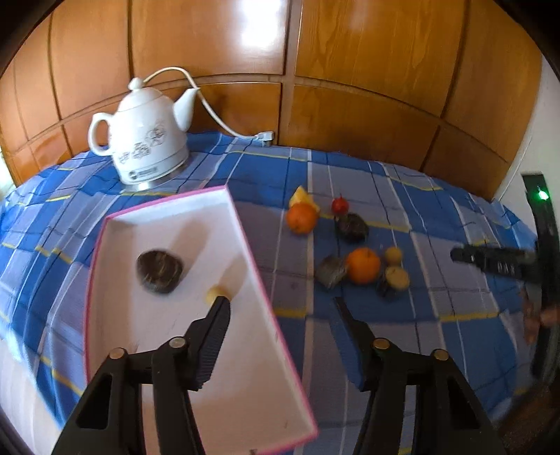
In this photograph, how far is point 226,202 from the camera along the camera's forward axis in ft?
0.935

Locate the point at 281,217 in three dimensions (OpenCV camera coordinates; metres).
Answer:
(0.005, -0.037, 0.294)

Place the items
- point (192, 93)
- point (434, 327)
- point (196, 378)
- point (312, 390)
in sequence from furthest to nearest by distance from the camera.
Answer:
point (192, 93) → point (434, 327) → point (312, 390) → point (196, 378)

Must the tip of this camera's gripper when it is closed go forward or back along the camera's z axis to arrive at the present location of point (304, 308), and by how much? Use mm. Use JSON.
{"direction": "forward", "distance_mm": 80}

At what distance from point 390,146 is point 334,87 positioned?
19.9cm

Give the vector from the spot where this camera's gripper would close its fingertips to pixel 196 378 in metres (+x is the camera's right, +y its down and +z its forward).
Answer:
(-0.030, 0.014, -0.068)

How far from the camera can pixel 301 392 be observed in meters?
0.132

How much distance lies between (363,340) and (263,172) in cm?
33.5

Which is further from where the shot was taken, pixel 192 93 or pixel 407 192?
pixel 407 192

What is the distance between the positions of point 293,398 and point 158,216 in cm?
27.4

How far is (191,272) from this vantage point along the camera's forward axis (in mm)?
220

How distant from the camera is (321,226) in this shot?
0.957 feet

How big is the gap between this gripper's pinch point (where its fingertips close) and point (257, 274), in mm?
67

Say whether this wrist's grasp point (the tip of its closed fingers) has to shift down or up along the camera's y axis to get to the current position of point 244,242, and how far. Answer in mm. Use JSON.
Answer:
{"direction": "up", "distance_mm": 36}

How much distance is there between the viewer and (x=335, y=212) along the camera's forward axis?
30.3cm

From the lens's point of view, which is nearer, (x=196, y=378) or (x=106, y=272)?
(x=196, y=378)

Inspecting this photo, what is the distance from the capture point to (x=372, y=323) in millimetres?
203

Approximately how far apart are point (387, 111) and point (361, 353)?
0.501m

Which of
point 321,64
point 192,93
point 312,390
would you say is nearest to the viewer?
point 312,390

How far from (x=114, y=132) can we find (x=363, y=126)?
0.500 m

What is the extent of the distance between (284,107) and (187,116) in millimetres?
213

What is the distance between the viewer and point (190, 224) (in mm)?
265

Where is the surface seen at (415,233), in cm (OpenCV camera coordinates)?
(22.6, -1.8, 30.3)

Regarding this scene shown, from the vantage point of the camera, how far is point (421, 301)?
0.223 meters

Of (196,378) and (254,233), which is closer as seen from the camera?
(196,378)

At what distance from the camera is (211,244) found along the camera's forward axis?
9.72 inches

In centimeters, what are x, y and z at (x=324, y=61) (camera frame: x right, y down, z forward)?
(9.2, -36.3, 30.7)
